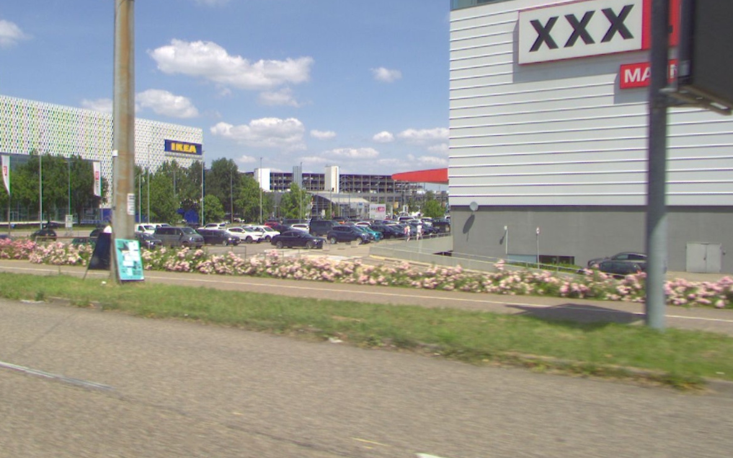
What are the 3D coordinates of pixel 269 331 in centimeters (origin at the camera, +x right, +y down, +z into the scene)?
(-138, 139, 852)

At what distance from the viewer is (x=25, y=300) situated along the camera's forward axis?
433 inches

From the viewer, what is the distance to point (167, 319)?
9352 millimetres

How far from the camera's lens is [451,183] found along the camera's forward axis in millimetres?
57404

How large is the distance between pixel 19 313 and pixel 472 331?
7307 millimetres

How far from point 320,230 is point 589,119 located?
34.8m

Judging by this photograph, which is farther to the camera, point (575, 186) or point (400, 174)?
point (400, 174)

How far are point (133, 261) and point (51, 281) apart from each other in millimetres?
2035

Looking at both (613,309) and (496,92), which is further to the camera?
(496,92)

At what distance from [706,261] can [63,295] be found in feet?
162

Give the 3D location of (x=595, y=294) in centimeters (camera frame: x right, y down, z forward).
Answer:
(419, 117, 1208)

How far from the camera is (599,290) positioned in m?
12.1

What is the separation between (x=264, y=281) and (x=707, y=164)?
4471cm

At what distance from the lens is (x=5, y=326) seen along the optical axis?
27.2ft

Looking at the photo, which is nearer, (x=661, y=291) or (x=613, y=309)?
(x=661, y=291)

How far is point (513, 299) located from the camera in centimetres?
1208

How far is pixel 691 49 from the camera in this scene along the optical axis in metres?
6.65

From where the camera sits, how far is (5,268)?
52.9ft

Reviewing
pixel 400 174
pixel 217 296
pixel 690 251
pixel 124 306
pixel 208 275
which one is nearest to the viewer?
pixel 124 306

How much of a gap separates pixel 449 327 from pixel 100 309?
604cm

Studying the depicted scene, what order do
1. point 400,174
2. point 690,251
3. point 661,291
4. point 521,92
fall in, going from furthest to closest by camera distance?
point 400,174 → point 521,92 → point 690,251 → point 661,291

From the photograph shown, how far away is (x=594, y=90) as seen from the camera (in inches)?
2052

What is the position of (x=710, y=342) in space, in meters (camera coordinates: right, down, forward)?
(3.96, 1.27, 7.75)
